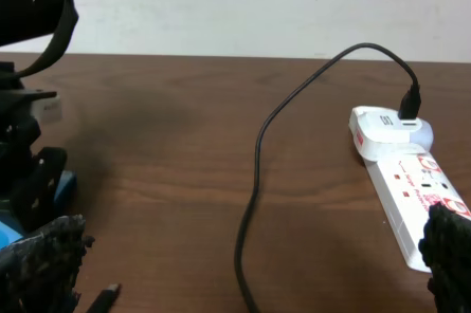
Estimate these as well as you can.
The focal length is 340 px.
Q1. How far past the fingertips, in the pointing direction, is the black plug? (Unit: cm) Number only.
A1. 23.0

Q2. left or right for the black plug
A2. right

